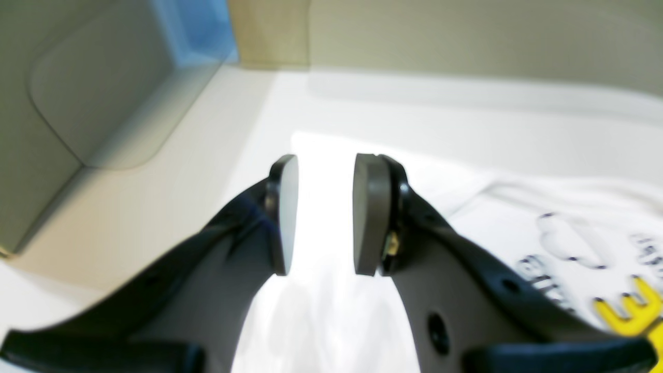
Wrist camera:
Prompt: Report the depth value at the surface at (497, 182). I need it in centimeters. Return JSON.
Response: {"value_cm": 26.3}

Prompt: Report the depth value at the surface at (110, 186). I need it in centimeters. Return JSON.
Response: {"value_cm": 27.5}

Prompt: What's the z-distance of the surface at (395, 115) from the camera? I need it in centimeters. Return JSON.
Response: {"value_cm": 33.7}

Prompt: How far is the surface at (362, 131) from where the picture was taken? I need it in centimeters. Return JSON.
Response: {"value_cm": 32.0}

